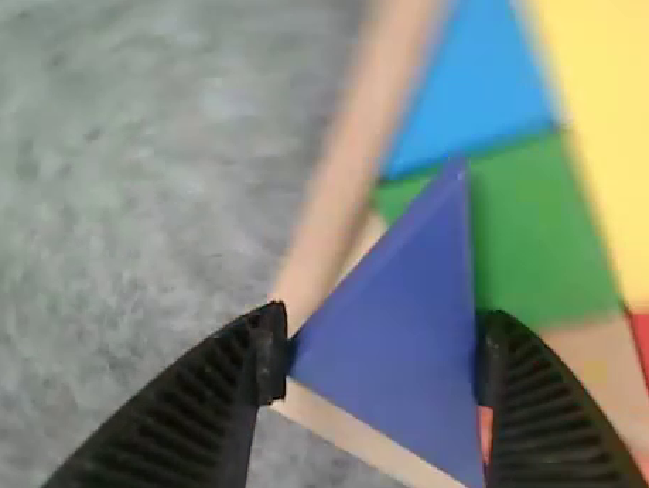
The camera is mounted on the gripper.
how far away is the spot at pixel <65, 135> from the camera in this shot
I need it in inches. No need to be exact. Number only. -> 6
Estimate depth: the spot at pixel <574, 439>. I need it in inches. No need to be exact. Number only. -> 4
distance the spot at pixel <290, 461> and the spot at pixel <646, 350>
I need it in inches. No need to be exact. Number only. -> 4
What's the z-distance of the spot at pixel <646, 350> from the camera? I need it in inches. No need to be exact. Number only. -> 6
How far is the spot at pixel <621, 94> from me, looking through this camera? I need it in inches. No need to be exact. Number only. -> 5
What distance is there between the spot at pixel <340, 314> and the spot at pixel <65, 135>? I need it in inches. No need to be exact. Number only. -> 3
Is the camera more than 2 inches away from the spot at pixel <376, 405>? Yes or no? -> yes
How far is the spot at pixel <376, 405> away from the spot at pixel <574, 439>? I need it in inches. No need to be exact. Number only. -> 2
